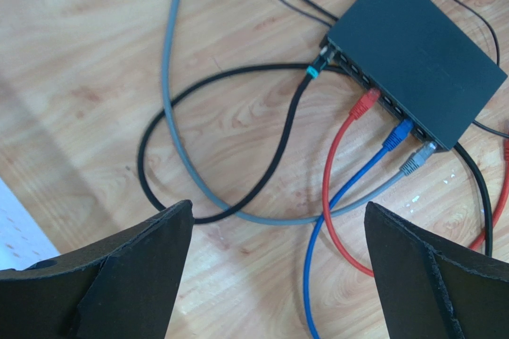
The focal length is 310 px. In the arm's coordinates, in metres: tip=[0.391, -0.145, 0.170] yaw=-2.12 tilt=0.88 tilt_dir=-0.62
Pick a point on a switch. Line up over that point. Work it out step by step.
Switch: at (416, 67)
Spot straight below the gripper: (266, 192)
Offset right in the picture ≈ 0.138 m
Offset up in the picture ≈ 0.119 m
Picture right, in the arm's axes = (cos(yaw), sin(yaw)) = (cos(-2.12), sin(-2.12)) = (-0.522, -0.853)
Picture up, in the arm's axes = (-sin(yaw), cos(yaw)) = (0.853, -0.522)
Move = offset right · picture right + offset up · picture up = 0.138 · (-0.522, -0.853) + 0.119 · (0.853, -0.522) = (0.029, -0.180) m
Target = tip + move = (0.391, -0.145) + (0.029, -0.180) = (0.420, -0.325) m
Length of the move = √(0.029² + (-0.180)²) = 0.182 m
Lined up before moving (within 0.02 m)? 0.182 ≥ 0.02, so no
